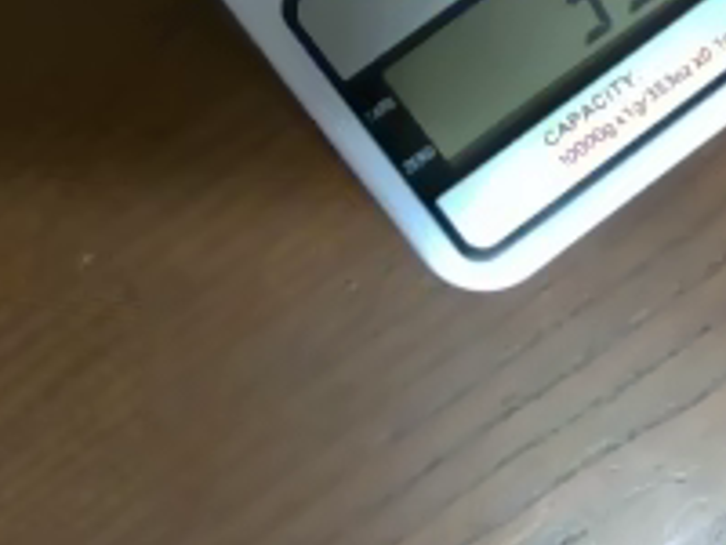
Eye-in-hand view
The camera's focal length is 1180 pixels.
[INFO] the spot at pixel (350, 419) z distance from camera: 22.2 cm
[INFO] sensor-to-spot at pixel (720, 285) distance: 21.7 cm
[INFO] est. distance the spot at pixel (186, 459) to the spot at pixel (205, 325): 2.4 cm
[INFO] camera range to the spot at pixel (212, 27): 21.9 cm
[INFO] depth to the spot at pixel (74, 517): 22.5 cm
